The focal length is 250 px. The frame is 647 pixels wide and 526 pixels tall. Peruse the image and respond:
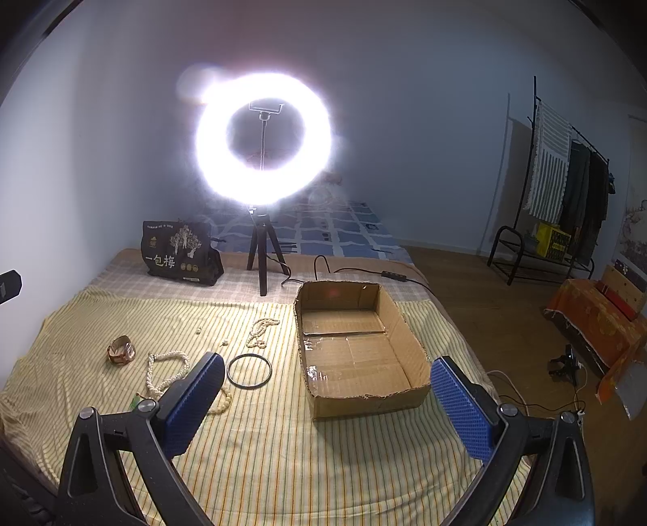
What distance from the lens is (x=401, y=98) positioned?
4.513ft

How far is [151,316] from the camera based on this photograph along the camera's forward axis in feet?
1.385

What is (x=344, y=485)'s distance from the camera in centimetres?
21.2

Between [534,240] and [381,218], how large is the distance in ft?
4.366

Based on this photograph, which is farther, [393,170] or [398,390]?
[393,170]

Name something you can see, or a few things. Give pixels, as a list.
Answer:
- thin black ring-shaped bangle [249,371]

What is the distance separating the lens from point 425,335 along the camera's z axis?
1.501 feet

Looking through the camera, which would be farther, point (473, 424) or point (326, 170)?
point (326, 170)

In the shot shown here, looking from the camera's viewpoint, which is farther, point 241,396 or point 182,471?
point 241,396

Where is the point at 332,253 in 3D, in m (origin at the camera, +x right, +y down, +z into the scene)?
(0.022, -0.094, 0.822)

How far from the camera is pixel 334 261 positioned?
2.394ft

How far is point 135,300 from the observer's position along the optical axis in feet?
1.457

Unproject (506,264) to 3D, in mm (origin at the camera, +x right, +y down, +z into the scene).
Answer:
(1637, -154, 1812)

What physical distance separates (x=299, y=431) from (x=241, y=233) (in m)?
0.793

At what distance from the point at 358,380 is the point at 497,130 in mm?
2249

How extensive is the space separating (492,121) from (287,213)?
6.103 feet

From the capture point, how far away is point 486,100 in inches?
51.16

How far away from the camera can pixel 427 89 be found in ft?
4.331
